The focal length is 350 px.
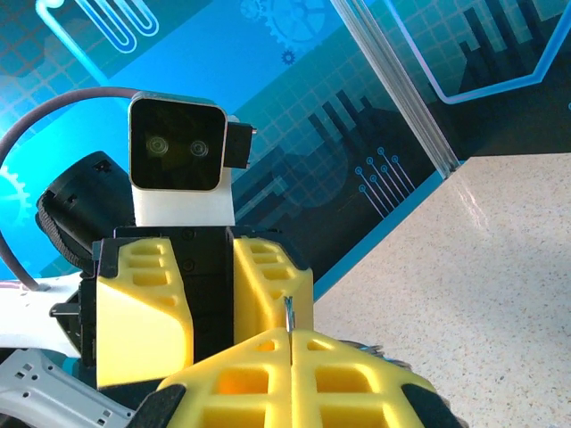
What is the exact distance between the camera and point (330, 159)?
2.628 feet

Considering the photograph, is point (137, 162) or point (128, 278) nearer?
point (128, 278)

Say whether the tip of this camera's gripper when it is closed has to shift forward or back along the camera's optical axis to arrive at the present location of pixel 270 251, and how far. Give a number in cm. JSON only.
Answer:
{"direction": "forward", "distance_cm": 5.8}

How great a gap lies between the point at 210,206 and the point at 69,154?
0.613 m

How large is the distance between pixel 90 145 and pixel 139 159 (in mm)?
599

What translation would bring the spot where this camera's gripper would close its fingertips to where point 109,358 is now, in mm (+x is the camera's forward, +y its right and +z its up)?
(9, -54, -7)

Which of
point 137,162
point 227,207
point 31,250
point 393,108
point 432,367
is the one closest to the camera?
point 137,162

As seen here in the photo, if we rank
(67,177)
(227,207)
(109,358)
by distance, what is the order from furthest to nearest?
(67,177), (227,207), (109,358)

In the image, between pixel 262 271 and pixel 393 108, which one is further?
pixel 393 108

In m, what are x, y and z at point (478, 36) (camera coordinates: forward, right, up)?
(0.587, 0.326, 0.309)

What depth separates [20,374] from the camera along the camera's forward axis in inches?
15.04

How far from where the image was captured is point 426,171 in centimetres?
87.3

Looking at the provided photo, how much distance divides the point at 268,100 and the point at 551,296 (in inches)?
23.53

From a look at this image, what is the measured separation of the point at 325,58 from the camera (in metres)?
0.767

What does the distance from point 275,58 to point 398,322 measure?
0.574m

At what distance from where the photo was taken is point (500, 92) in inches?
24.68

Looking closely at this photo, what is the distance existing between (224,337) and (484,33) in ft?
2.142

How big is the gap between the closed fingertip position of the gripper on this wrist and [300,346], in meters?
0.015

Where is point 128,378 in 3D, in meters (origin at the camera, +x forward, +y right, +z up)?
(0.100, -0.046, -0.047)

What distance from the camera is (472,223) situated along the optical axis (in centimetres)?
61.4

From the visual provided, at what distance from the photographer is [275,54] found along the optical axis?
2.419 feet

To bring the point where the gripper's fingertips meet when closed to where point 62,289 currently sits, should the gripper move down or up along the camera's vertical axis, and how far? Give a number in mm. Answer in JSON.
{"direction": "down", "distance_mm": 29}

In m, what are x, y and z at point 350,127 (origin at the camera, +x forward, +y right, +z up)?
(0.804, 0.146, 0.209)

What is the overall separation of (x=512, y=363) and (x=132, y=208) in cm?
41.8

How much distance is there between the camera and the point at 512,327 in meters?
0.415

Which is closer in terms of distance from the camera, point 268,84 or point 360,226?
point 268,84

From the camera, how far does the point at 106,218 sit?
0.726 feet
